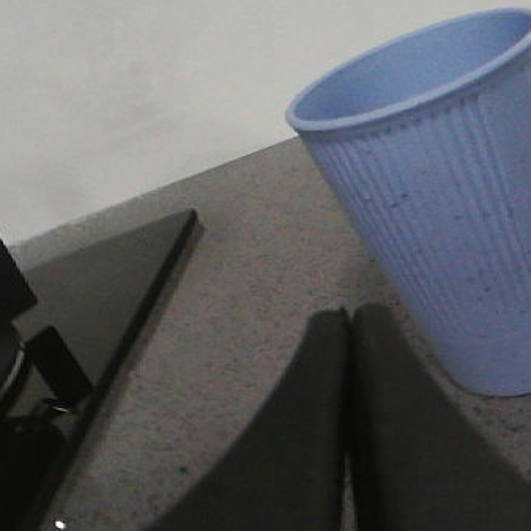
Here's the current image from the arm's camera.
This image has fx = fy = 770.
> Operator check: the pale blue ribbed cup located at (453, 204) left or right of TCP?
right
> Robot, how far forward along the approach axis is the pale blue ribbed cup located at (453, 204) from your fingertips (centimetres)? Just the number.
8.9
